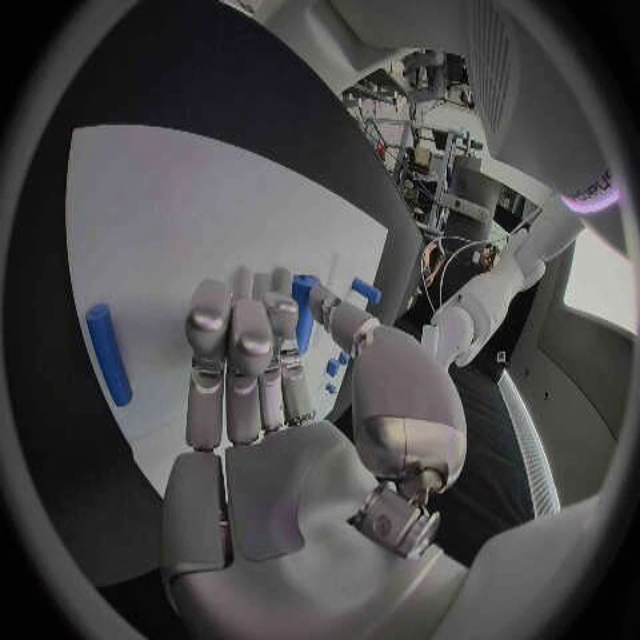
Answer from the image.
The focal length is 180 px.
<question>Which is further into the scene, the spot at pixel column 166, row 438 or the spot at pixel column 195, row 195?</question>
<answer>the spot at pixel column 166, row 438</answer>
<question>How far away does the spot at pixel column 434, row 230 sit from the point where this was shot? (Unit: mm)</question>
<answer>approx. 964 millimetres</answer>
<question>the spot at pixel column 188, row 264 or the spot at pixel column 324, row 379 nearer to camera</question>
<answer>the spot at pixel column 188, row 264</answer>
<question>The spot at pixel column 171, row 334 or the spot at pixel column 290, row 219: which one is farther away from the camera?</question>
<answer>the spot at pixel column 290, row 219</answer>
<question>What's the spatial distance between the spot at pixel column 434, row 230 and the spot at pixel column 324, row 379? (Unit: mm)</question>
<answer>approx. 1134 millimetres</answer>
